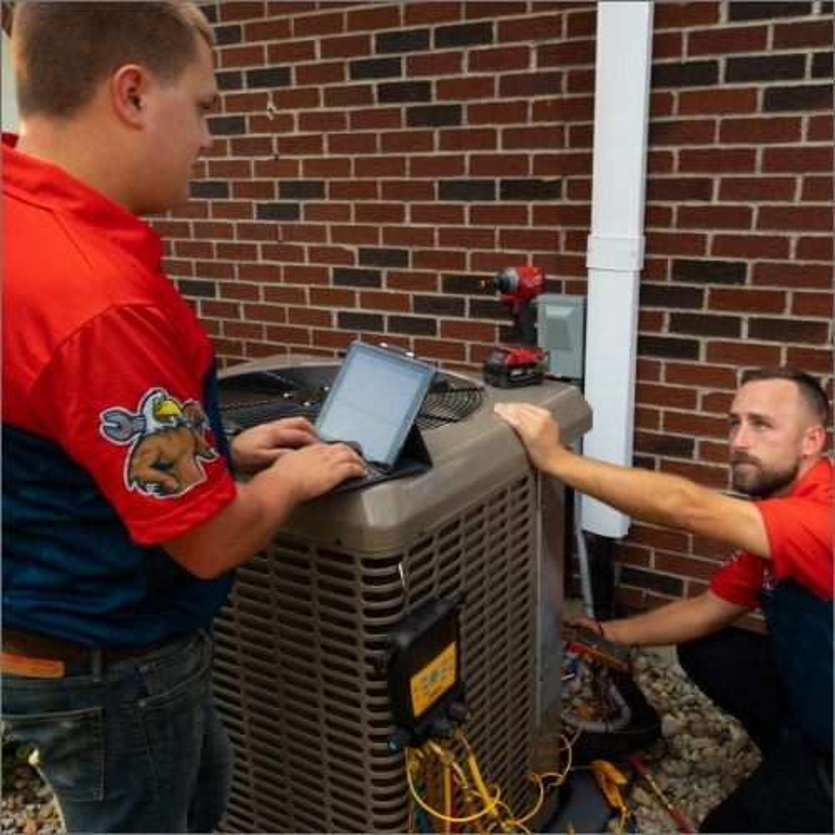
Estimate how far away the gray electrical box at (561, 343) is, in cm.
263.1
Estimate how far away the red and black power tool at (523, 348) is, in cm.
197.3
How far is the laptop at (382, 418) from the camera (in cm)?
153.7
